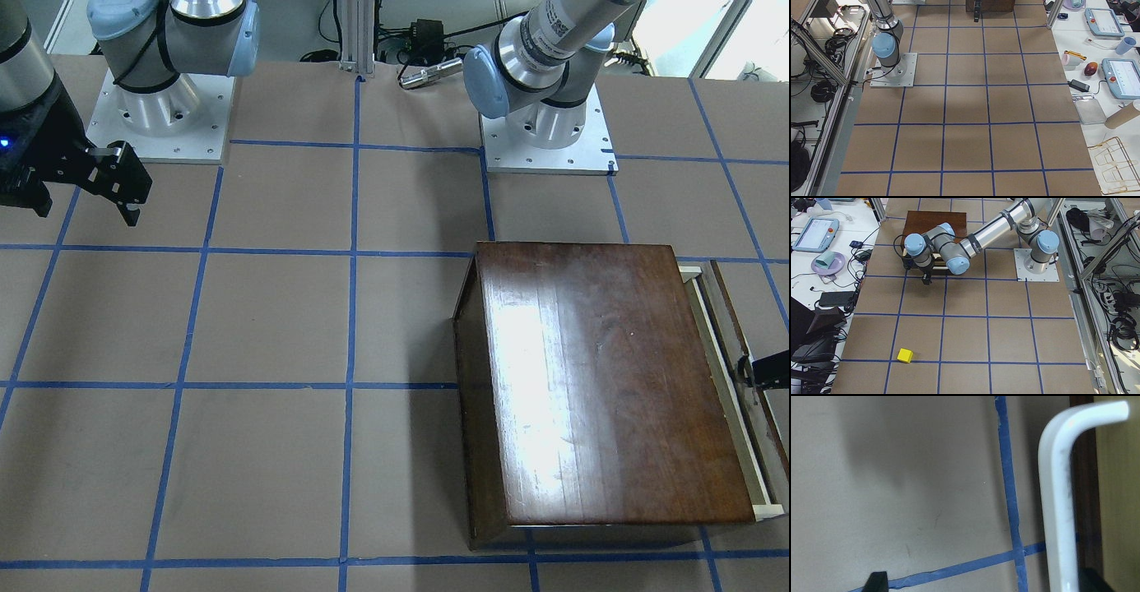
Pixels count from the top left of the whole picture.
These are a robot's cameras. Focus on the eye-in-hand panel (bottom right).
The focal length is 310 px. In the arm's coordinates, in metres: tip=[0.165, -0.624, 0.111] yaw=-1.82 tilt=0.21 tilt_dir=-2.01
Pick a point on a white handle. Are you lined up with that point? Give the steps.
White handle: pixel (1058, 505)
Where the gripper would land: (944, 512)
Gap right in the image ~ 0.043 m
Gap up in the image ~ 0.036 m
Image right, in the arm's axes = (cos(yaw), sin(yaw)) = (cos(-1.82), sin(-1.82)) = (-0.247, -0.969)
Image up, in the arm's axes = (-sin(yaw), cos(yaw)) = (0.969, -0.247)
Move = gap right * image right + gap up * image up = 0.043 * (-0.247, -0.969) + 0.036 * (0.969, -0.247) = (0.024, -0.051) m
Target = tip + move = (0.165, -0.624) + (0.024, -0.051) = (0.189, -0.675) m
Distance to move = sqrt(0.024**2 + (-0.051)**2) = 0.056 m
Lined up (within 0.02 m)? 0.056 >= 0.02, so no
